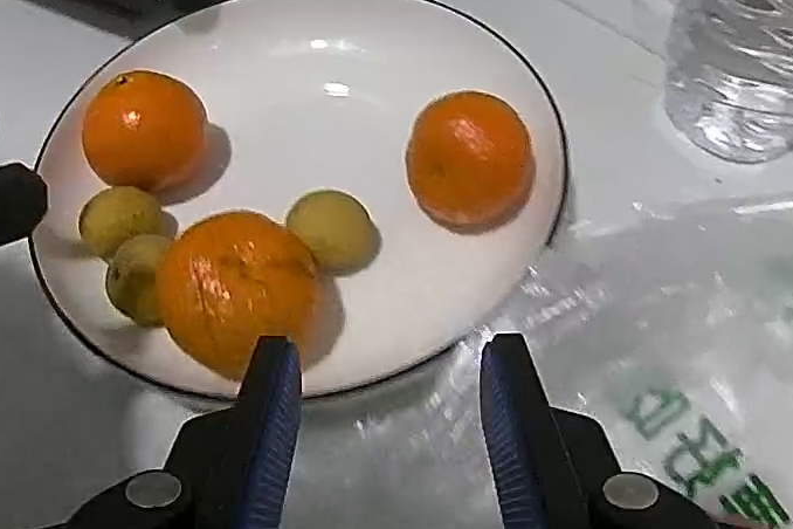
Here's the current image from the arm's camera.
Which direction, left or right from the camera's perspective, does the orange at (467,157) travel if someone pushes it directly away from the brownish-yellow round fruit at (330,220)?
Right
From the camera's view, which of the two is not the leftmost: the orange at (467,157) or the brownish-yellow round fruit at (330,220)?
The orange
